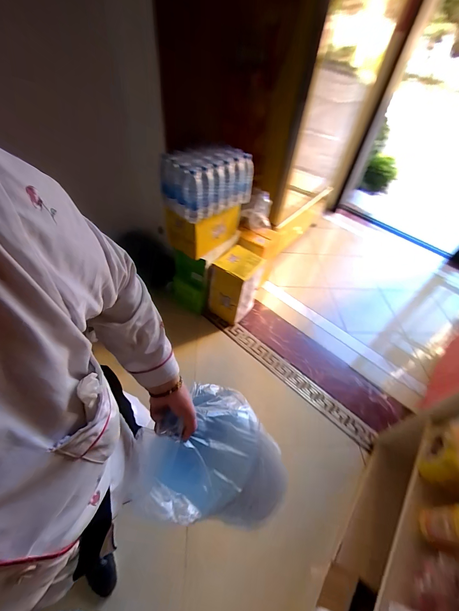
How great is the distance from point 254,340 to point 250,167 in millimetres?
927

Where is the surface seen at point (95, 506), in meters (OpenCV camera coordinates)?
(-0.137, 0.205, 0.273)

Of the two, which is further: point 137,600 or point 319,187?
point 319,187

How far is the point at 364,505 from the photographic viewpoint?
1.204m

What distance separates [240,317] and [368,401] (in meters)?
0.853

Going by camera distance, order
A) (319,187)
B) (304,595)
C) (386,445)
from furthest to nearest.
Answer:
1. (319,187)
2. (386,445)
3. (304,595)

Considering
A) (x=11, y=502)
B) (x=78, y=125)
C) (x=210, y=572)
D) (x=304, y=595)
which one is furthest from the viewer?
(x=78, y=125)

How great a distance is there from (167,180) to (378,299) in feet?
5.019

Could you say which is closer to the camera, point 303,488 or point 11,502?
point 11,502

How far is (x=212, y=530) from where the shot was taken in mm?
1176

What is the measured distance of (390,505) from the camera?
1152 mm

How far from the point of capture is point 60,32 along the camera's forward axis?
3.559 feet

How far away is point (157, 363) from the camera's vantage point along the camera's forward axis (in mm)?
432

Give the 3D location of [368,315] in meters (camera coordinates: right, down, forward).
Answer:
(0.930, 0.069, 1.798)

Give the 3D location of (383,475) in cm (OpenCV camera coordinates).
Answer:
(69.4, 76.6, 121.0)

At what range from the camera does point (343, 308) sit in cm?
186.5

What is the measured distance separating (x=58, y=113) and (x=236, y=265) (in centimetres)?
118.0

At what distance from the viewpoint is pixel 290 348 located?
5.308 ft

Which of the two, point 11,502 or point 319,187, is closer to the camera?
point 11,502

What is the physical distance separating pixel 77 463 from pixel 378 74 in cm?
276.1

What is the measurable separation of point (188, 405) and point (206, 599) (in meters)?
1.100

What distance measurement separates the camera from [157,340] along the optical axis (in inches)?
16.82

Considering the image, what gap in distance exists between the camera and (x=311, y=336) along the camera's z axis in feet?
5.629
